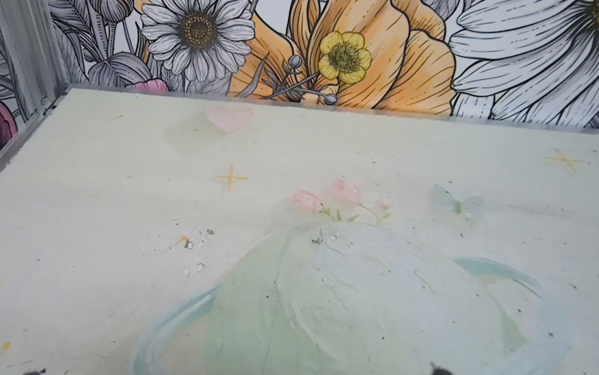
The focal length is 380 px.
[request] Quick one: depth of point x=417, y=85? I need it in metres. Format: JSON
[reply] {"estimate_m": 0.466}
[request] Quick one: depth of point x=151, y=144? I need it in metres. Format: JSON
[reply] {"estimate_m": 0.362}
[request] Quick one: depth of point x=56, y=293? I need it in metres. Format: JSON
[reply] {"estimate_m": 0.234}
